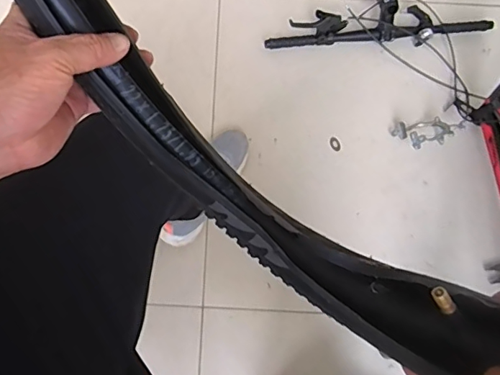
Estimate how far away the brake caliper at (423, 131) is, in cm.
106.4
